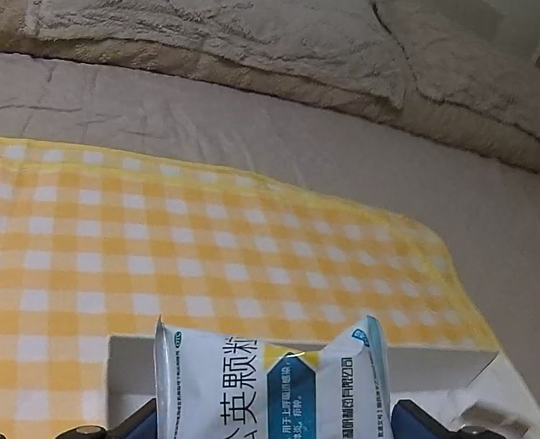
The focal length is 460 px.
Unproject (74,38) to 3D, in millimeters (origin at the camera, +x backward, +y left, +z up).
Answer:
(-600, 286, 279)

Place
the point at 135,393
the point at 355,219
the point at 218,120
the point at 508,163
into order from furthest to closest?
the point at 508,163 → the point at 218,120 → the point at 355,219 → the point at 135,393

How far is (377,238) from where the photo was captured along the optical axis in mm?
501

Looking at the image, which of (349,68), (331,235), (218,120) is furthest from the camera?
(349,68)

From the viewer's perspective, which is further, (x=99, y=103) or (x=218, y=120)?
(x=218, y=120)

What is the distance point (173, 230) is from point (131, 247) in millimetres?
45

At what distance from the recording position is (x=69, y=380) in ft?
0.766

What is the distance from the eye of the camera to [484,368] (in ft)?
1.146

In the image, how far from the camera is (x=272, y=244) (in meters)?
0.417

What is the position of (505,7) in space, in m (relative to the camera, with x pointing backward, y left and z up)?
(-1.220, -0.730, 0.714)

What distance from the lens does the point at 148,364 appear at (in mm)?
228

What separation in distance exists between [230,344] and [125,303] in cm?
18.4

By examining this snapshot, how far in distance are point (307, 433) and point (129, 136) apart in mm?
425

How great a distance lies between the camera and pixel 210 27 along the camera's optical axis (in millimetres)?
698

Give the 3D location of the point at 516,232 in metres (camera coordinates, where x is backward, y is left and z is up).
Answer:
(-0.732, -0.436, -0.008)

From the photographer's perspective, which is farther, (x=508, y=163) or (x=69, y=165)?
(x=508, y=163)

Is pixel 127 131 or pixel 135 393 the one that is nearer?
pixel 135 393

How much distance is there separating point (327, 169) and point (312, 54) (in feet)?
0.949

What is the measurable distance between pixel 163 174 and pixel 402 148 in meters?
0.526

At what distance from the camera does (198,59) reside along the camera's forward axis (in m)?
0.704

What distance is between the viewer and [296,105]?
794 millimetres

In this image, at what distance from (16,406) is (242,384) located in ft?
0.522

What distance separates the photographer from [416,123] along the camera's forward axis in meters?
0.917
